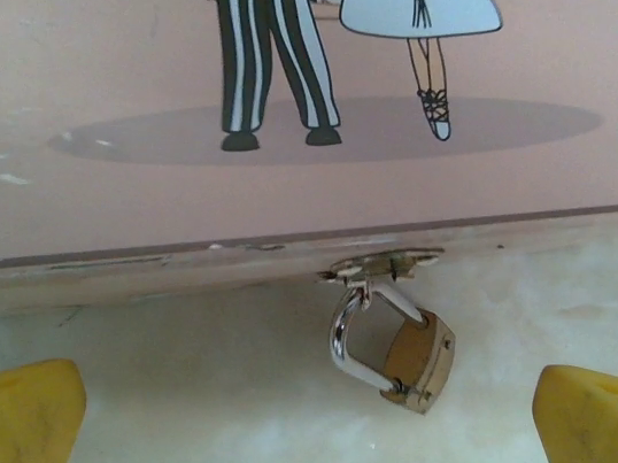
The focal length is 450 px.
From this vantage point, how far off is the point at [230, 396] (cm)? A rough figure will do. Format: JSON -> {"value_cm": 15}
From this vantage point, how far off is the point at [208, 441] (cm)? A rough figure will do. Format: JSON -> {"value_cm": 15}
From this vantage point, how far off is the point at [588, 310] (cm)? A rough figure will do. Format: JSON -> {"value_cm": 18}
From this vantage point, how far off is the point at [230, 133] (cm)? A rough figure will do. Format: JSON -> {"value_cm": 8}
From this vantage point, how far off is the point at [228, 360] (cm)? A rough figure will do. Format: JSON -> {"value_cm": 15}
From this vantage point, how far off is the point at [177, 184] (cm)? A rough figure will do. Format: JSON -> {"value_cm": 7}
